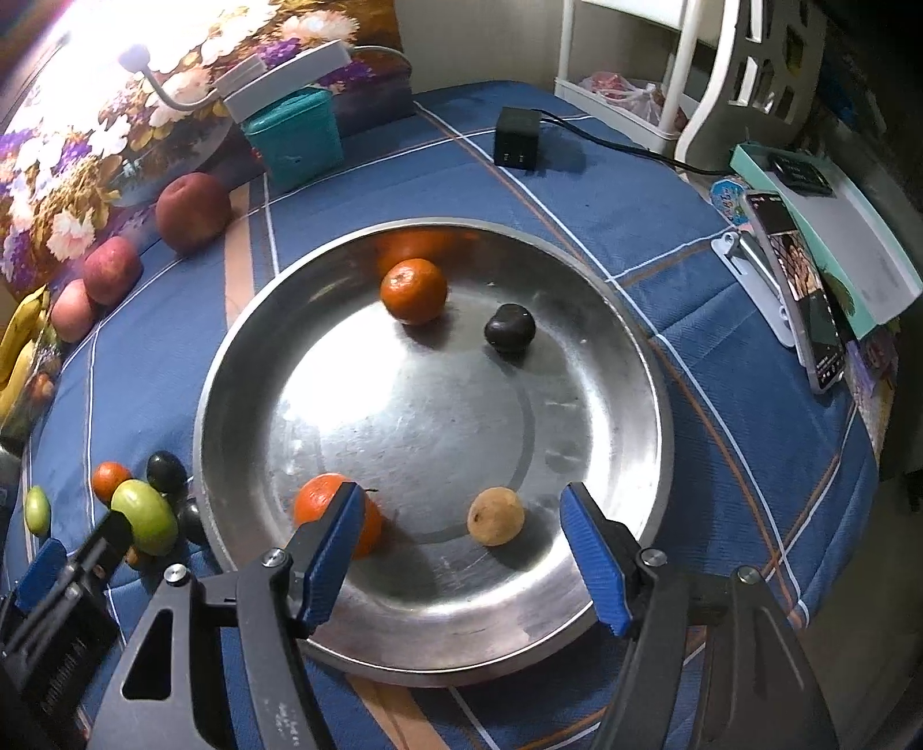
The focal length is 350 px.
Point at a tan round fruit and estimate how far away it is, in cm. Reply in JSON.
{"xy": [495, 514], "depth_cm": 14.2}
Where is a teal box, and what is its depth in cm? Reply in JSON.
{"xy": [296, 136], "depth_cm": 22.4}
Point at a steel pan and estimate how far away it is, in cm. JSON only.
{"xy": [315, 381], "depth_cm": 19.1}
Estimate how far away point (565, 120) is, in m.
0.308
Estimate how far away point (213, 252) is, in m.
0.241
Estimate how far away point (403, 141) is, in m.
0.289
